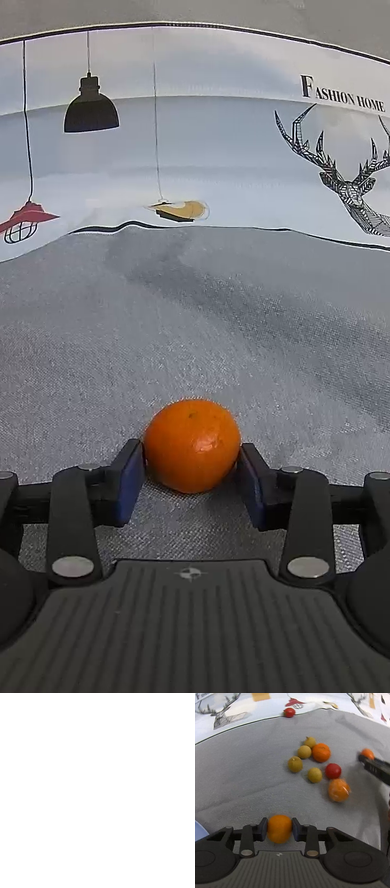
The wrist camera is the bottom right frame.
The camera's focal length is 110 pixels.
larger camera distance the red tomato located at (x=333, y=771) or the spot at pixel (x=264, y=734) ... spot at pixel (x=264, y=734)
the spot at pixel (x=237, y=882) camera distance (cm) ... 3.2
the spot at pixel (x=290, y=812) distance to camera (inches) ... 6.6
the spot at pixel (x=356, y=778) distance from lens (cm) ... 20.4
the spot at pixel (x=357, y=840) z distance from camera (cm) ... 6.9
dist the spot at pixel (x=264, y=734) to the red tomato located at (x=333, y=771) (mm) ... 169
